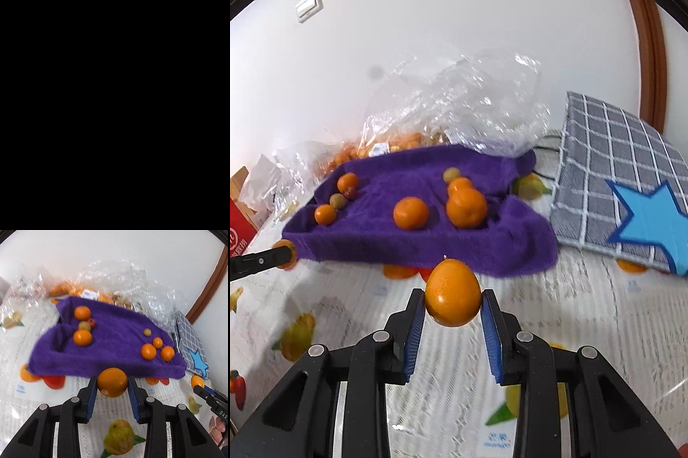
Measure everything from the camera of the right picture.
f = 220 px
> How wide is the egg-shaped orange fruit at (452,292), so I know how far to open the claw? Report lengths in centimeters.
Approx. 3.1 cm.
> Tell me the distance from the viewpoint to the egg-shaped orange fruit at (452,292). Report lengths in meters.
Approx. 0.110 m.
